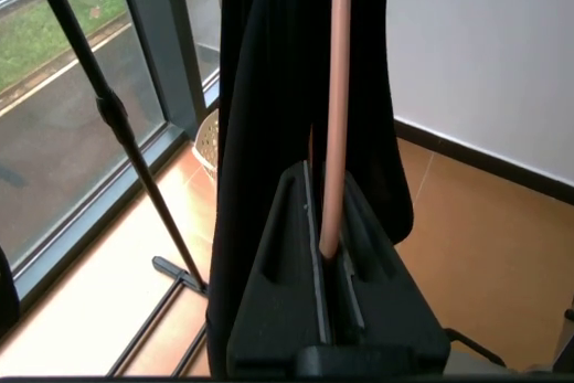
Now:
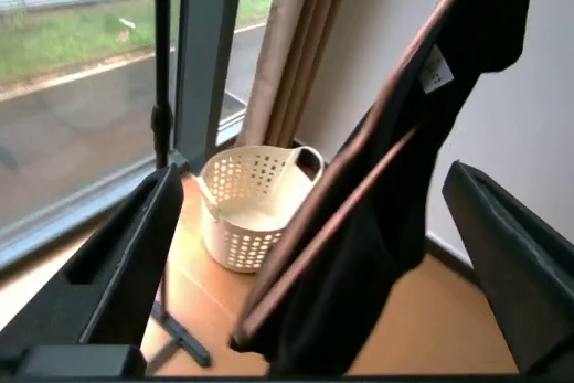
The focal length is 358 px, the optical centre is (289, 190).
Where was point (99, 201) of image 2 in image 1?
[111, 194]
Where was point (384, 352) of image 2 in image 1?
[426, 268]
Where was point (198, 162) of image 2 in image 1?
[192, 130]
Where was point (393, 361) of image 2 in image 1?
[436, 275]
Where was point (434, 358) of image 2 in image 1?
[477, 262]
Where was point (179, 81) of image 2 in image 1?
[146, 50]
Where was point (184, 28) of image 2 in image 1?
out of view
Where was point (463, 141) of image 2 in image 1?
[466, 28]
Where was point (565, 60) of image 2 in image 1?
out of view
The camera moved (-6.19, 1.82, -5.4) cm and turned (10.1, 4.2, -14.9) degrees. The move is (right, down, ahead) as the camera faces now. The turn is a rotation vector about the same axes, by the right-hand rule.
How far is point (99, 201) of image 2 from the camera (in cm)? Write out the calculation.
Same point in image 1: (111, 194)
Lens distortion: small
Without the rotation = (111, 194) rotated by (-10.1, -4.2, 14.9) degrees = (73, 207)
Shift in x = 73 - 99 = -26 px
Pixels from centre = 73 - 289 = -216 px
Depth = (focal length × move right - pixels from centre × move ahead) / shift = (358 × (-6.19) - (-216) × (-5.4)) / (-26) = (-2216.02 - 1166.4) / (-26) = -3382.42 / (-26) = 130.1 cm
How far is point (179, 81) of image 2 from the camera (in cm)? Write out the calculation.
Same point in image 1: (146, 50)
Lens distortion: small
Without the rotation = (146, 50) rotated by (-10.1, -4.2, 14.9) degrees = (157, 82)
Shift in x = 157 - 179 = -22 px
Pixels from centre = 157 - 289 = -132 px
Depth = (focal length × move right - pixels from centre × move ahead) / shift = (358 × (-6.19) - (-132) × (-5.4)) / (-22) = (-2216.02 - 712.8) / (-22) = -2928.82 / (-22) = 133.1 cm
